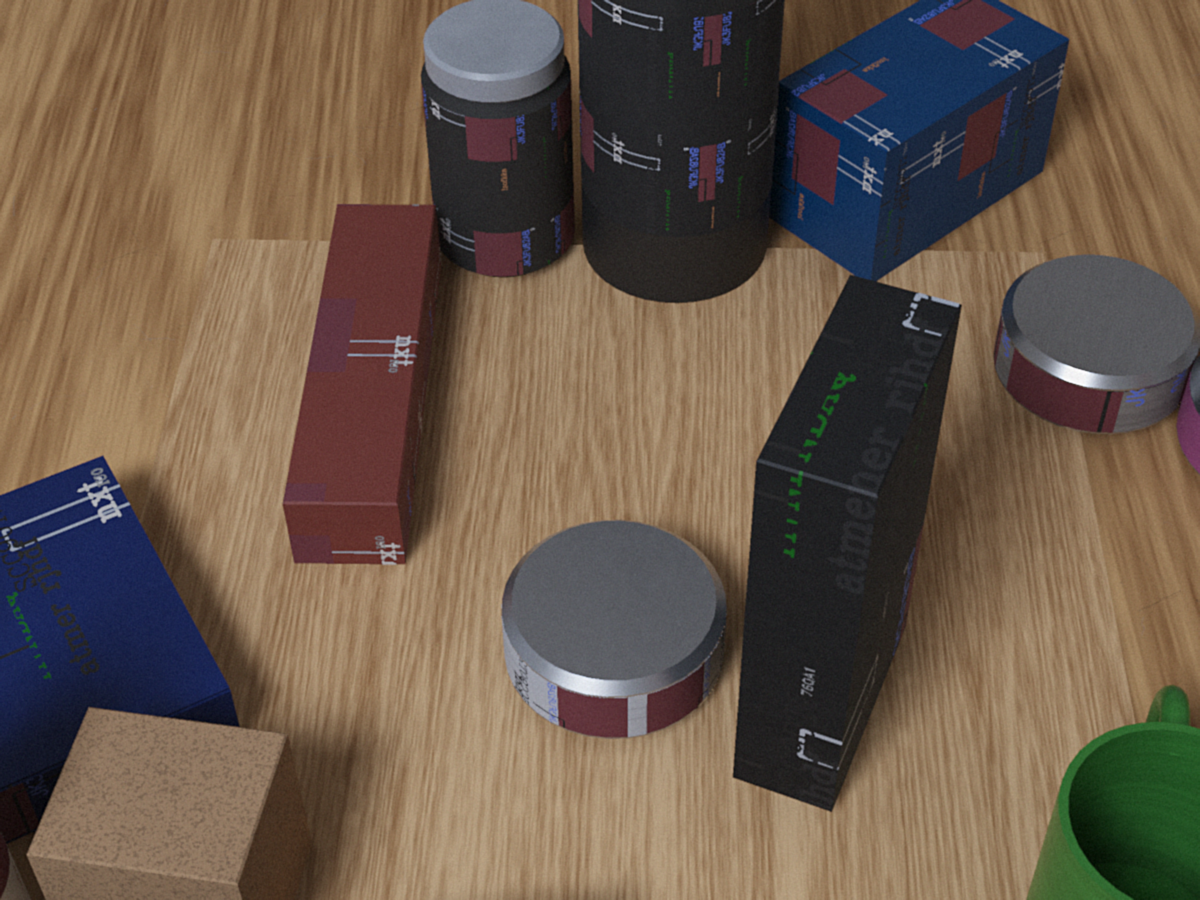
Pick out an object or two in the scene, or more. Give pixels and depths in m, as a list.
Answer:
- jar [499, 136]: 0.828 m

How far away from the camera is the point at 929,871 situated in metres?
0.677

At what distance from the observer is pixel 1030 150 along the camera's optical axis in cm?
92.2

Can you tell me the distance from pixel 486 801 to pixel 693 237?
0.932 feet

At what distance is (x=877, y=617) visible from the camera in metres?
0.653

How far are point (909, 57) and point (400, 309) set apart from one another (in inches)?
10.35

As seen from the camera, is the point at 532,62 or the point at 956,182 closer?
the point at 532,62

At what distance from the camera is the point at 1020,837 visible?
0.686 m

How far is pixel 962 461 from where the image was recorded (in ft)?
2.664

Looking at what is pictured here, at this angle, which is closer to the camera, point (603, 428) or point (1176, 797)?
point (1176, 797)

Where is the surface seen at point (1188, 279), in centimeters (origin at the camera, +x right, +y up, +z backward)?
(27.5, 8.0, -89.3)

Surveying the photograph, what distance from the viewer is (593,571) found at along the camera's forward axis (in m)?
0.727

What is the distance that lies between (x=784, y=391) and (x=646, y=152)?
0.121 m

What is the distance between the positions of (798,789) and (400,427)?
219 mm

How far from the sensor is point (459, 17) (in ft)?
2.750

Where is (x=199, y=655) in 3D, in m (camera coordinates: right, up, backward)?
(-0.148, -0.076, -0.707)

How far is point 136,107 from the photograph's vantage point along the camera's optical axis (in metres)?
0.991

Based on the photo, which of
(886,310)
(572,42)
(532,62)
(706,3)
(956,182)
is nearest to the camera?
(886,310)
